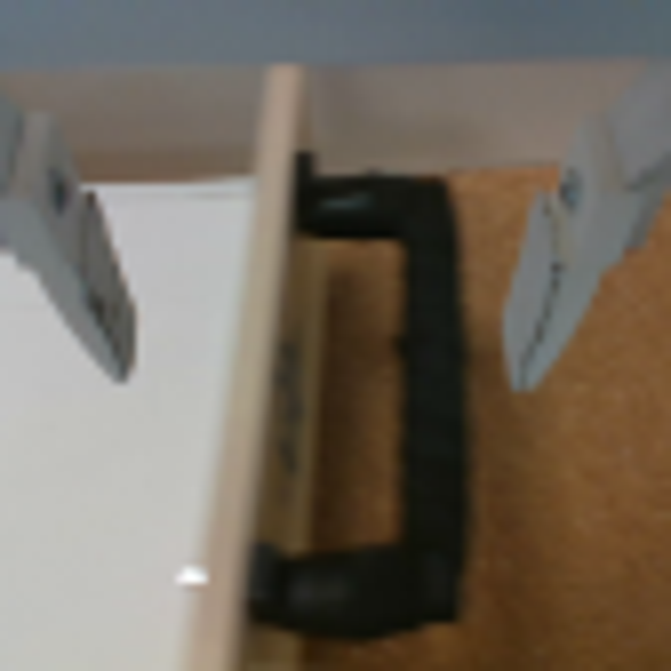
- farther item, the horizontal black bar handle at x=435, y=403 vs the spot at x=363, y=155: The spot at x=363, y=155.
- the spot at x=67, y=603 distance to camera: 316 mm.
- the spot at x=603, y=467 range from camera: 498 mm.
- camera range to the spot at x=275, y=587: 305 mm.
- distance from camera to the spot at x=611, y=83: 568 mm.
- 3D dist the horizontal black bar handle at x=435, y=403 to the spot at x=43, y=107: 379 mm.
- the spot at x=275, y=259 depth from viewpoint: 362 mm.
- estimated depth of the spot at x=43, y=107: 572 mm.
